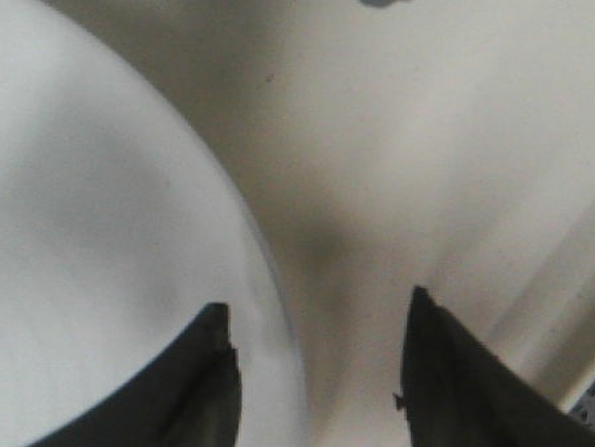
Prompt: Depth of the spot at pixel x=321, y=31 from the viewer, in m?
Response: 0.133 m

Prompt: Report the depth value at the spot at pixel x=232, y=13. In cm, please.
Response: 13.2 cm

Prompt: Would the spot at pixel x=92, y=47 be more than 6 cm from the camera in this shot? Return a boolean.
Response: true

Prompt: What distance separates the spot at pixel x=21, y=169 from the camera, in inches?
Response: 5.3 in

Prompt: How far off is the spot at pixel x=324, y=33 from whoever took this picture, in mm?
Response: 133 mm

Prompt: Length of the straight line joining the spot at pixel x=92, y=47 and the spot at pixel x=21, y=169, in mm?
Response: 29 mm

